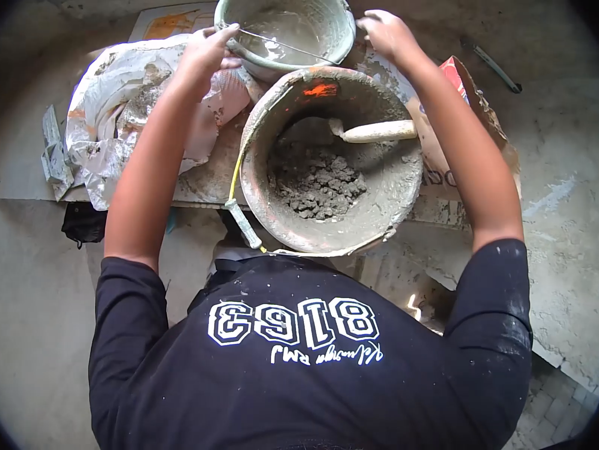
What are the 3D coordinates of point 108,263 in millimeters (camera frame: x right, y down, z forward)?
(-241, 49, 215)

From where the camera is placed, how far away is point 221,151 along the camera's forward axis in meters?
0.46

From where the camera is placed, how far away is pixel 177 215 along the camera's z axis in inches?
49.80

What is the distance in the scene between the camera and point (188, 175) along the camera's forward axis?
17.77 inches

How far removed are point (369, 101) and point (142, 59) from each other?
1.389 ft

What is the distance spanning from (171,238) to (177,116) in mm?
1273

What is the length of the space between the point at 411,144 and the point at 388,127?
5.3 centimetres

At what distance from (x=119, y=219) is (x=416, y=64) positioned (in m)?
0.42

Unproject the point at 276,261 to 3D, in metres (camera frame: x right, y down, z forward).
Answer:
(-0.039, 0.061, 0.384)

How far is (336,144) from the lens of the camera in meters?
0.47

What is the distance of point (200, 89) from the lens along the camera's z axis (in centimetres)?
23.9

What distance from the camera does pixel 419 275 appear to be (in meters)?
1.76

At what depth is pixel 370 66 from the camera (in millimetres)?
470

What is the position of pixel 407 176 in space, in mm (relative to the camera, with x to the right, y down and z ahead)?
(186, -84, 362)

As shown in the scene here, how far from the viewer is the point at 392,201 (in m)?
0.38

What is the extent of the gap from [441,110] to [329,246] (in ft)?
0.82

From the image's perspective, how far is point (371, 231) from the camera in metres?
0.36
